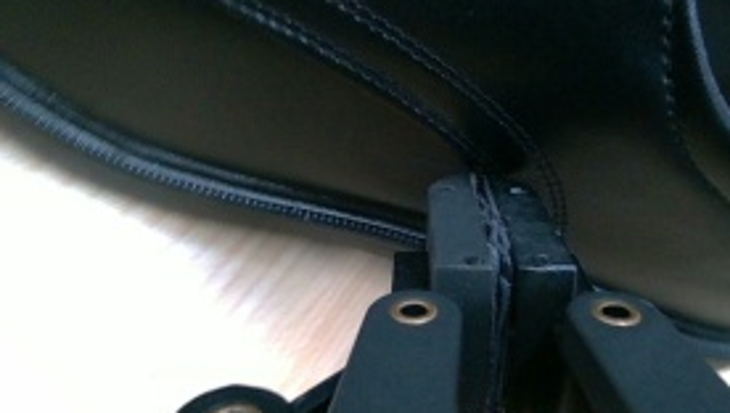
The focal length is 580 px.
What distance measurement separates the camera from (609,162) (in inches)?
3.77

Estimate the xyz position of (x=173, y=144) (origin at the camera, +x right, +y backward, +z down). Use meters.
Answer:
(-0.043, -0.135, -0.014)

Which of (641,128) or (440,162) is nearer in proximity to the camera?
(641,128)

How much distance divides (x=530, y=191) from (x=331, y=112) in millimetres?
46

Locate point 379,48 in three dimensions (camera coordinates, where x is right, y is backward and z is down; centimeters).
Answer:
(0.3, -9.2, -2.5)

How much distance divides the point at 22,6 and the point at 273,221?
0.067 metres

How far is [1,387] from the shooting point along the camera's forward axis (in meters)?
0.115

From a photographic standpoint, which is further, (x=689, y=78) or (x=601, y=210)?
(x=601, y=210)

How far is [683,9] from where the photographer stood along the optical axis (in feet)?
0.253

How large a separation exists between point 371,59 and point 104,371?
83 millimetres

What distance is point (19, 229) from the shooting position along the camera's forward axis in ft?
0.414

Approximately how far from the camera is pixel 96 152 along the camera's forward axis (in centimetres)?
13.3

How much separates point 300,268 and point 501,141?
0.205 feet

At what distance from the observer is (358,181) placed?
12.4cm

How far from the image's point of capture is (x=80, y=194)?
13.2 centimetres

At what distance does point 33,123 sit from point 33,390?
2.10 inches

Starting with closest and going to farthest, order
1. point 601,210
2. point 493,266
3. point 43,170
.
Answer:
1. point 493,266
2. point 601,210
3. point 43,170

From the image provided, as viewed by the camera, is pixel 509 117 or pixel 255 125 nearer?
pixel 509 117

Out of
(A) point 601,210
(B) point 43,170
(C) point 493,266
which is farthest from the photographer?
(B) point 43,170

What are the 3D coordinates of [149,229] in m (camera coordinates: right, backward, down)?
(-0.048, -0.134, 0.005)

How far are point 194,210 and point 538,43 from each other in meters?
0.086

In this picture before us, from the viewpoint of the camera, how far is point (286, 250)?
0.463 feet

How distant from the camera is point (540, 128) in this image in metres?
0.096
